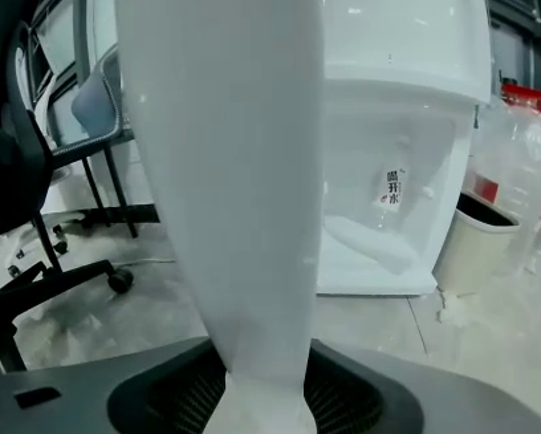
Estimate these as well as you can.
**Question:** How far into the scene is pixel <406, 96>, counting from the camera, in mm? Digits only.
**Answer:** 240

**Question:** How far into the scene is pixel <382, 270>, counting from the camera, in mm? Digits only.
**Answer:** 387

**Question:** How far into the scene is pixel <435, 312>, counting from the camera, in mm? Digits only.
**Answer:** 326

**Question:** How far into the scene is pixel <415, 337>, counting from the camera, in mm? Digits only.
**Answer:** 288

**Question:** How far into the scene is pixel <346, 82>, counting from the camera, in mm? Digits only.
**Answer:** 237

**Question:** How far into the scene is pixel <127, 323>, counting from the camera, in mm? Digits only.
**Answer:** 361

